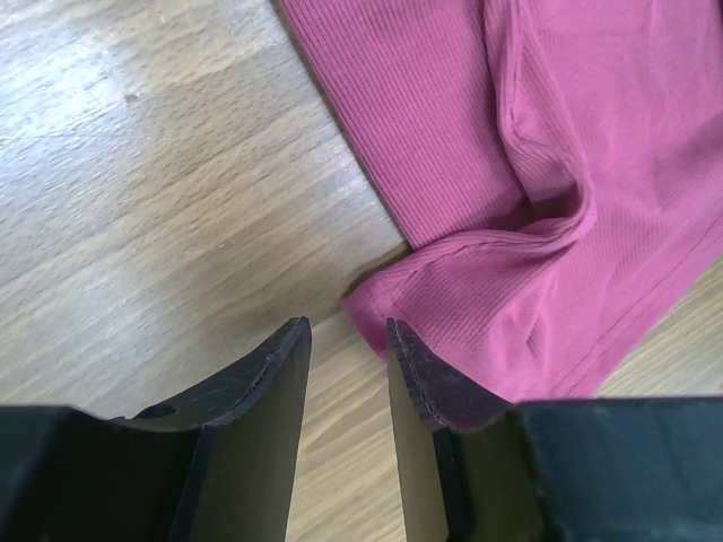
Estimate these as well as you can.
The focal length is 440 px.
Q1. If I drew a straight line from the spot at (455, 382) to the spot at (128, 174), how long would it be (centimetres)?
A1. 10.5cm

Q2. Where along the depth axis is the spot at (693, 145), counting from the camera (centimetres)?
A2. 19.4cm

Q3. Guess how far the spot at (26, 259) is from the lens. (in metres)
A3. 0.124m

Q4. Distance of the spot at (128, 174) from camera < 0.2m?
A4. Yep

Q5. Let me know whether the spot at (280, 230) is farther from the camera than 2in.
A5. Yep

